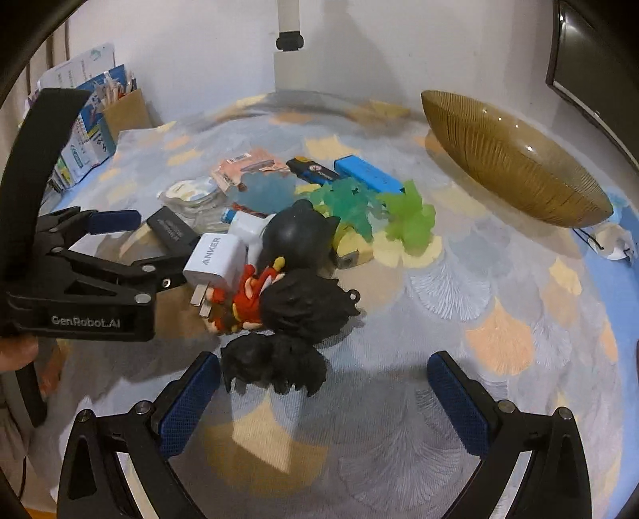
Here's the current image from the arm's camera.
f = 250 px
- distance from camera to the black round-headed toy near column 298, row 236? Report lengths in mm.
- 121 mm
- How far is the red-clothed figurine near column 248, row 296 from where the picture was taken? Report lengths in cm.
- 11.3 cm
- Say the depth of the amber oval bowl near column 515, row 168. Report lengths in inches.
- 5.0 in
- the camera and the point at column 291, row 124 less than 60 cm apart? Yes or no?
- yes
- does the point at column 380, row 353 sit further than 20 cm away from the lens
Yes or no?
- no
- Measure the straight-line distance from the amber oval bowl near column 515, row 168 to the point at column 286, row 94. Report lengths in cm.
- 28.1 cm
